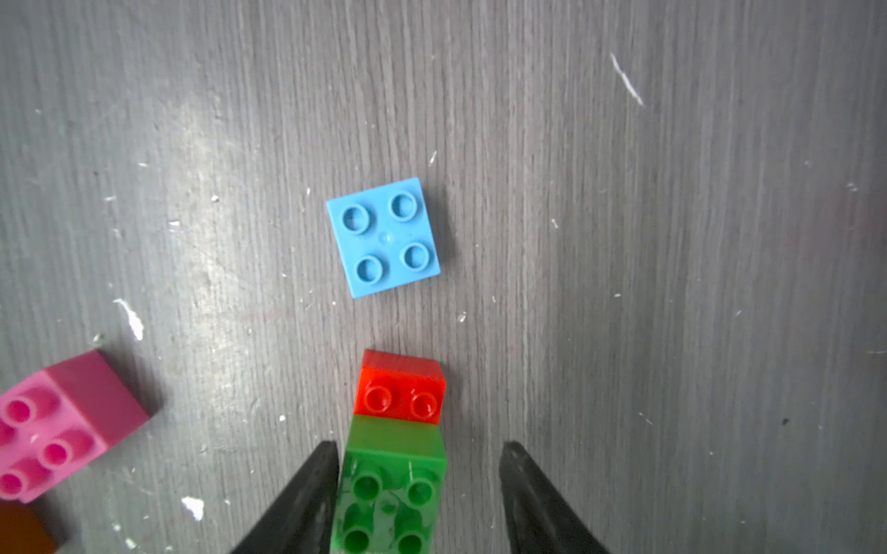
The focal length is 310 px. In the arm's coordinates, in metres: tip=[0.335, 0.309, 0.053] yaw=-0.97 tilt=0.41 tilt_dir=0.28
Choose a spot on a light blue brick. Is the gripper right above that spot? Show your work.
Light blue brick: at (382, 237)
Where the gripper would land: (433, 455)
Error right in the image ≈ -0.016 m
Error up in the image ≈ 0.062 m
Image right, in the arm's axes = (cos(yaw), sin(yaw)) = (cos(-0.97), sin(-0.97)) = (0.565, -0.825)
Image up, in the arm's axes = (-sin(yaw), cos(yaw)) = (0.825, 0.565)
Move = error right · image right + error up · image up = -0.016 · (0.565, -0.825) + 0.062 · (0.825, 0.565) = (0.042, 0.048) m
New position = tip + move = (0.335, 0.309) + (0.042, 0.048) = (0.377, 0.357) m
Distance to move = √(0.042² + 0.048²) = 0.064 m
Lined up (within 0.02 m)? 0.064 ≥ 0.02, so no
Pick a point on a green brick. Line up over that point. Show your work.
Green brick: at (391, 484)
Where the gripper would land: (433, 455)
Error right in the image ≈ -0.013 m
Error up in the image ≈ -0.006 m
Image right, in the arm's axes = (cos(yaw), sin(yaw)) = (cos(-0.97), sin(-0.97)) = (0.565, -0.825)
Image up, in the arm's axes = (-sin(yaw), cos(yaw)) = (0.825, 0.565)
Move = error right · image right + error up · image up = -0.013 · (0.565, -0.825) + (-0.006) · (0.825, 0.565) = (-0.012, 0.007) m
New position = tip + move = (0.335, 0.309) + (-0.012, 0.007) = (0.323, 0.316) m
Distance to move = √((-0.012)² + 0.007²) = 0.014 m
Lined up already (within 0.02 m)? 0.014 < 0.02, so yes
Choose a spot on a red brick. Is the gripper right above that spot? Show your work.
Red brick: at (398, 393)
Where the gripper would land: (433, 455)
Error right in the image ≈ -0.010 m
Error up in the image ≈ 0.013 m
Image right, in the arm's axes = (cos(yaw), sin(yaw)) = (cos(-0.97), sin(-0.97)) = (0.565, -0.825)
Image up, in the arm's axes = (-sin(yaw), cos(yaw)) = (0.825, 0.565)
Move = error right · image right + error up · image up = -0.010 · (0.565, -0.825) + 0.013 · (0.825, 0.565) = (0.005, 0.016) m
New position = tip + move = (0.335, 0.309) + (0.005, 0.016) = (0.340, 0.325) m
Distance to move = √(0.005² + 0.016²) = 0.017 m
Lined up (within 0.02 m)? 0.017 < 0.02, so yes
